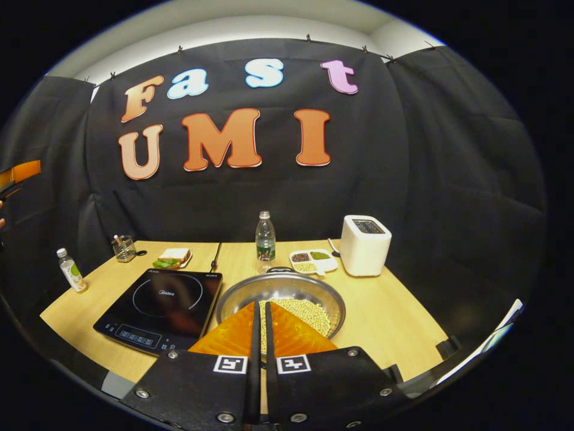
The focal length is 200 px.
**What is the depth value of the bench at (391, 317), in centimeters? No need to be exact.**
Its depth is about 34 centimeters.

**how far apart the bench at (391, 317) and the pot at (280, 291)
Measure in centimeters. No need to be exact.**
approx 28 centimeters

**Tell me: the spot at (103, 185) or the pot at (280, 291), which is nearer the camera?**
Going with the pot at (280, 291).

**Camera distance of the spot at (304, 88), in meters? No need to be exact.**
About 0.70 meters from the camera.

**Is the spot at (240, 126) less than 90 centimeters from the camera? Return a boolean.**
True

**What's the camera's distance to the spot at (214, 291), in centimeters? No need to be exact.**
38 centimeters.

